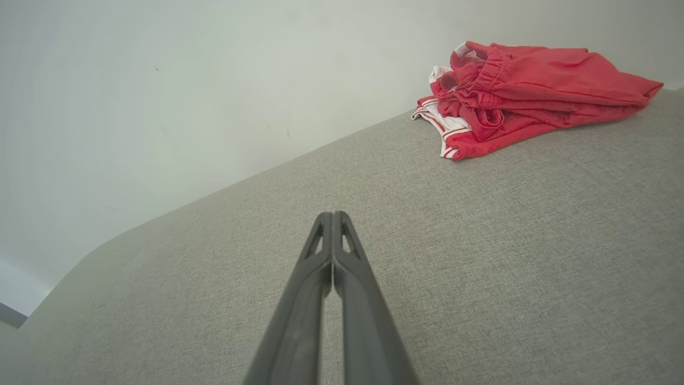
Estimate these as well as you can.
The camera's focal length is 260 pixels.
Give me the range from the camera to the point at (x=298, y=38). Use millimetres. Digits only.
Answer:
534
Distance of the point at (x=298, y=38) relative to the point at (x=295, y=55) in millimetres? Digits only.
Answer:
33
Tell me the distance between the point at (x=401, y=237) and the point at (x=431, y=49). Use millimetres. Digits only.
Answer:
514
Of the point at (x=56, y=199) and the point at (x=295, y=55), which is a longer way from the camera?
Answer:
point at (x=56, y=199)
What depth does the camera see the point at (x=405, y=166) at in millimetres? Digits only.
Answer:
303
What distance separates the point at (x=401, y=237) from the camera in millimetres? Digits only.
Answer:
229
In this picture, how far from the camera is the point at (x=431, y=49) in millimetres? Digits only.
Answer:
553
